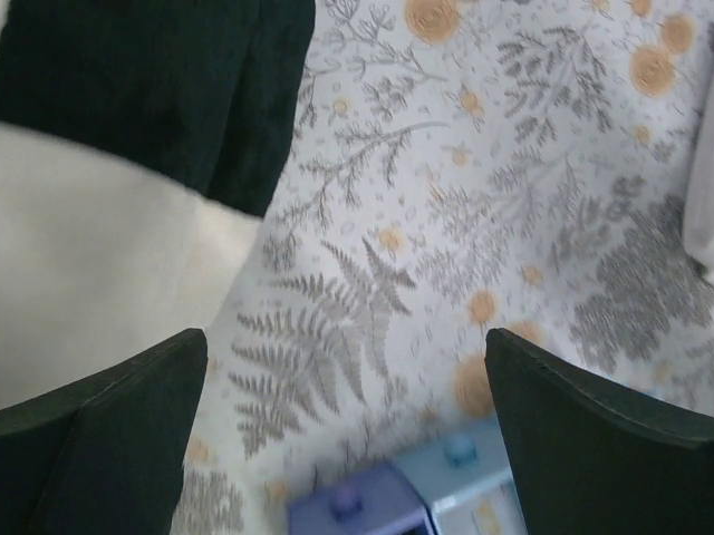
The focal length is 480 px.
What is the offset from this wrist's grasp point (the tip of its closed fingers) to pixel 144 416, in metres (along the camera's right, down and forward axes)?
(-0.043, 0.012, -0.046)

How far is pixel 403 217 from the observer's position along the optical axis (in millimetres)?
329

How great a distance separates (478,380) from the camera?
13.12 inches

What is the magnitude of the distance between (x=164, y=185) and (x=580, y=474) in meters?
0.168

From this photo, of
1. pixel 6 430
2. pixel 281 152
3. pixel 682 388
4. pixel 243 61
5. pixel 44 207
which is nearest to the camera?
pixel 6 430

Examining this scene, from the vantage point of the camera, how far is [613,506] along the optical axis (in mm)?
78

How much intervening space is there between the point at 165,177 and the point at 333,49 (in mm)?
188

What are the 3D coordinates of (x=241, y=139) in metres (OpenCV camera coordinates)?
(-0.057, -0.063, 0.237)

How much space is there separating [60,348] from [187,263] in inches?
2.80

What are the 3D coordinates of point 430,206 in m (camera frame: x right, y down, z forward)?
(0.050, -0.042, 0.333)

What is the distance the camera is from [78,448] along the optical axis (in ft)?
0.258

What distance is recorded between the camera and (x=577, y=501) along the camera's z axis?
9.0cm

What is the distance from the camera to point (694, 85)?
38.2cm

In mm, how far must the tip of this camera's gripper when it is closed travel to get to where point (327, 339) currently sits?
168

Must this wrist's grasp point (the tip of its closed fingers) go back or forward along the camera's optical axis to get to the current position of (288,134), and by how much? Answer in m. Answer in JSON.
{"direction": "forward", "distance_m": 0.113}

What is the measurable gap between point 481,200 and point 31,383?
28.3 centimetres

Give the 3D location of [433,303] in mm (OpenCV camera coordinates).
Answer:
(52, 25, 330)

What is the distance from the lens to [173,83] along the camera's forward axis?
0.186 meters

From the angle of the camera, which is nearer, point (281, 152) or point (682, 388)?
point (281, 152)

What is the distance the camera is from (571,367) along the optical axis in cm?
10.8

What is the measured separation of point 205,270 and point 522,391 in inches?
6.54

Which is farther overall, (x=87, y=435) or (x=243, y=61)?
(x=243, y=61)

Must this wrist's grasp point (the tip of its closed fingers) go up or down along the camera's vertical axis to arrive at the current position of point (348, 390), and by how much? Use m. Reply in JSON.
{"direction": "down", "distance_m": 0.061}

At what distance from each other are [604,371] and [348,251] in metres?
0.211

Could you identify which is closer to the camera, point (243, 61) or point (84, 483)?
point (84, 483)

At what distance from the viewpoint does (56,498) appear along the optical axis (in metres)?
0.072

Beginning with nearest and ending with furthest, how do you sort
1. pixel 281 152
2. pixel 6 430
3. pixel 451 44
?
1. pixel 6 430
2. pixel 281 152
3. pixel 451 44
